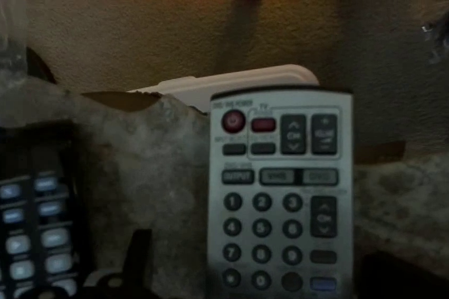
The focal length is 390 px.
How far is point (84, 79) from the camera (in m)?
0.81
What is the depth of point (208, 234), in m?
0.14
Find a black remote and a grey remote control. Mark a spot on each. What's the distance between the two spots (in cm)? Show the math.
Black remote: at (25, 222), depth: about 14.7 cm
Grey remote control: at (280, 238), depth: about 13.4 cm
Offset in the image plane: about 9.4 cm
Depth offset = 14.7 - 13.4 = 1.3 cm
Straight-line distance = sqrt(offset in the image plane^2 + depth offset^2) = sqrt(9.4^2 + 1.3^2) = 9.5 cm
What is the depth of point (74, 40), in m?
0.81
